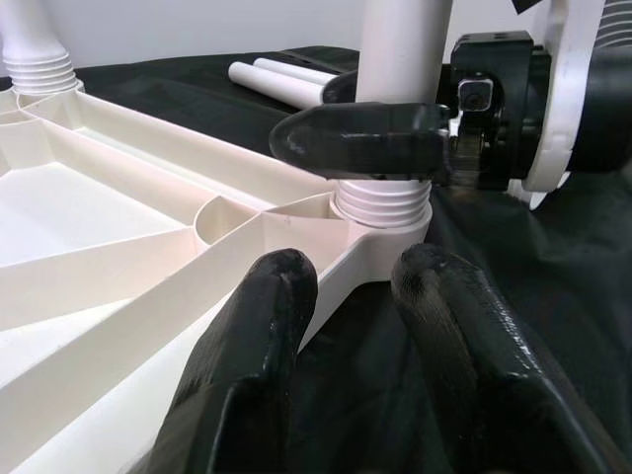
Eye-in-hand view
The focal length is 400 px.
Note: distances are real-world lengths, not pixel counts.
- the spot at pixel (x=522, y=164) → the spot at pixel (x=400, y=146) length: 5.0 cm
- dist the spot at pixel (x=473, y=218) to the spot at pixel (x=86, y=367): 23.0 cm
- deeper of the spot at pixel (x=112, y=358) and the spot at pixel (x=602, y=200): the spot at pixel (x=602, y=200)
